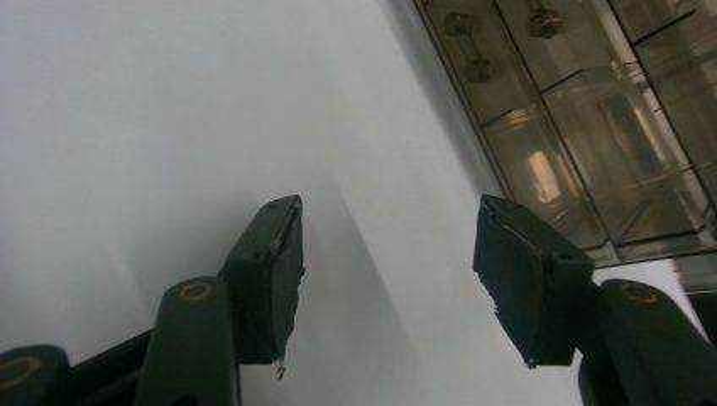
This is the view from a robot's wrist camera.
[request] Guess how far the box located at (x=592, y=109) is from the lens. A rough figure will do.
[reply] 147 mm
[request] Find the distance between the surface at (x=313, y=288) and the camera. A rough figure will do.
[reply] 121 mm
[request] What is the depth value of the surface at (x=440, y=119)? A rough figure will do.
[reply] 176 mm
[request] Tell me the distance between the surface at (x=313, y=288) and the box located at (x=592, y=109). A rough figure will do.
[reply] 130 mm
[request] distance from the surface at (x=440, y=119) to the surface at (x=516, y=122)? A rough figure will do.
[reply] 35 mm
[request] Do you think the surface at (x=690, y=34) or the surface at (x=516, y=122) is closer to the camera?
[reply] the surface at (x=690, y=34)
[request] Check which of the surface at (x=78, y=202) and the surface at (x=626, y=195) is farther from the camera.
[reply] the surface at (x=626, y=195)
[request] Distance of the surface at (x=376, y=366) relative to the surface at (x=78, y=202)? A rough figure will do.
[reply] 101 mm
